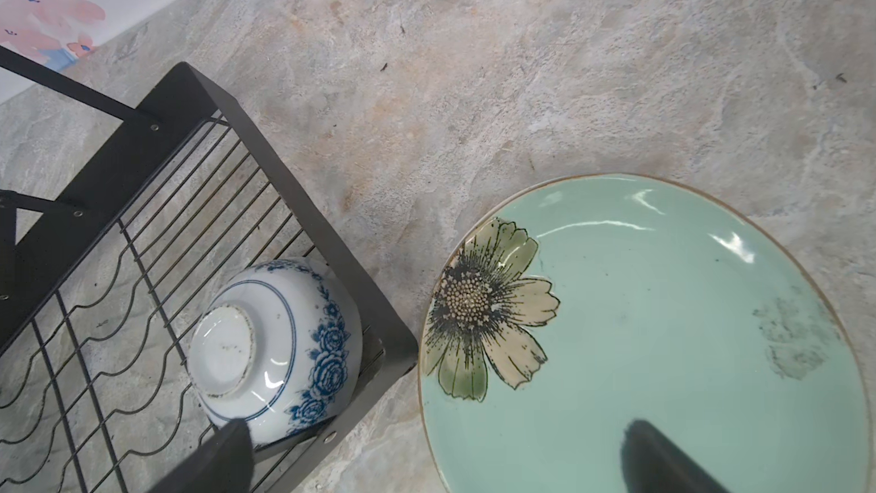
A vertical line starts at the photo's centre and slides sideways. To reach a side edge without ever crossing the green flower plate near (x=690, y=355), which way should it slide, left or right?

Left

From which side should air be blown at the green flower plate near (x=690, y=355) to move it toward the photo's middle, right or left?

Right

